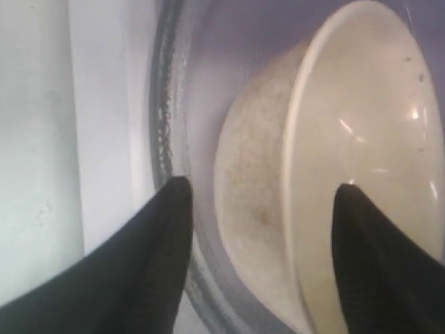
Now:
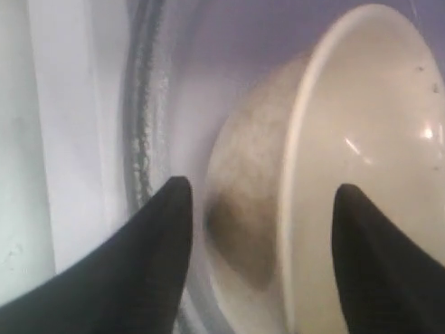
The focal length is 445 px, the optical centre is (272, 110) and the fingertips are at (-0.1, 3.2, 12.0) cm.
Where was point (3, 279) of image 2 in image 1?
[34, 233]
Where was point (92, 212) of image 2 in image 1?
[120, 174]
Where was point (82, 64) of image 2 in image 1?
[116, 42]
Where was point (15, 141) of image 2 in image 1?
[49, 112]
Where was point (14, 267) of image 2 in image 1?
[44, 223]
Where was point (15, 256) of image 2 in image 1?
[45, 214]
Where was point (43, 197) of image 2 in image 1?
[74, 165]
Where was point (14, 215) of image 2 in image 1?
[45, 178]
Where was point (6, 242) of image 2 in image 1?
[38, 200]
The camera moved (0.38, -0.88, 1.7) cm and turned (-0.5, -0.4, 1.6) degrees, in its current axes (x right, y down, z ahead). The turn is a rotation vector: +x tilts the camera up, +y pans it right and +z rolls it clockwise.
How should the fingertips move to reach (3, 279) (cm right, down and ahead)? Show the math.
Match in image 1: (34, 233)
Lens distortion: small
Without the rotation = (34, 233) rotated by (0.5, 0.4, -1.6) degrees = (42, 235)
Shift in y = 235 - 279 = -44 px
Pixels from centre = 235 - 110 = 125 px
Depth = (focal length * move down - pixels from centre * move ahead) / shift = (445 * (-0.88) - 125 * 1.7) / (-44) = (-391.6 - 212.5) / (-44) = -604.1 / (-44) = 13.7 cm
Right of the camera = (x - centre x) * depth / focal length = (3 - 272) * 13.7 / 445 = -8.3 cm
Down from the camera = (y - centre y) * depth / focal length = (279 - 110) * 13.7 / 445 = 5.2 cm
From the fingertips = (right, down, depth) - fingertips = (-8.3, 5.2, 13.7) - (-0.1, 3.2, 12.0) = (-8.2, 2.0, 1.7) cm
Between the fingers? no
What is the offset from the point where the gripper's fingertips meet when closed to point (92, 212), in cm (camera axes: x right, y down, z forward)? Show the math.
Match in image 1: (120, 174)
Lens distortion: small
Without the rotation = (120, 174) rotated by (0.5, 0.4, -1.6) degrees = (125, 174)
Shift in y = 174 - 212 = -38 px
Pixels from centre = 174 - 110 = 64 px
Depth = (focal length * move down - pixels from centre * move ahead) / shift = (445 * (-0.88) - 64 * 1.7) / (-38) = (-391.6 - 108.8) / (-38) = -500.4 / (-38) = 13.2 cm
Right of the camera = (x - centre x) * depth / focal length = (92 - 272) * 13.2 / 445 = -5.3 cm
Down from the camera = (y - centre y) * depth / focal length = (212 - 110) * 13.2 / 445 = 3.0 cm
From the fingertips = (right, down, depth) - fingertips = (-5.3, 3.0, 13.2) - (-0.1, 3.2, 12.0) = (-5.2, -0.2, 1.2) cm
Between the fingers? no
